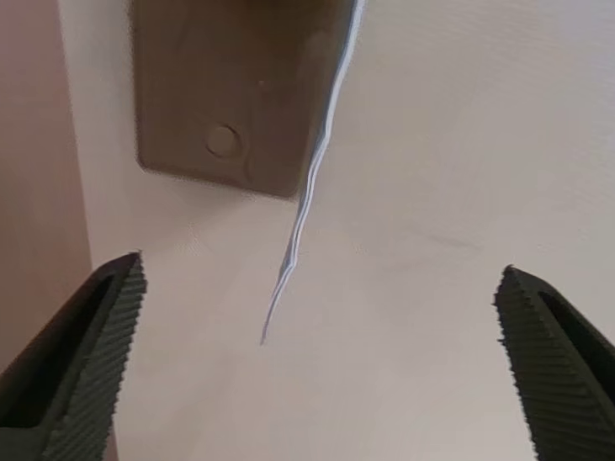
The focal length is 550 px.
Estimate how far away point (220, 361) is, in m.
0.329
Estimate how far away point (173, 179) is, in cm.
25.7
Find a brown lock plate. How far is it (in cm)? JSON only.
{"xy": [236, 57], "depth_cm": 20.3}
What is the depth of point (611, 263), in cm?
21.8
